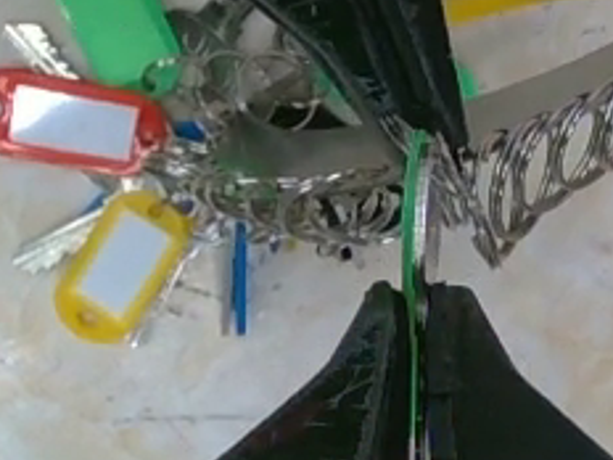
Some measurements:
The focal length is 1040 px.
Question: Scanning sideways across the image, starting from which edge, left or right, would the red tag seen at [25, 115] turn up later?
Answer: Right.

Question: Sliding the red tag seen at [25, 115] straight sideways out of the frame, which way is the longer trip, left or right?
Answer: Right.

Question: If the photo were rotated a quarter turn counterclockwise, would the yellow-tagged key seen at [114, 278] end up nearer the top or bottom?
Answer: Bottom.

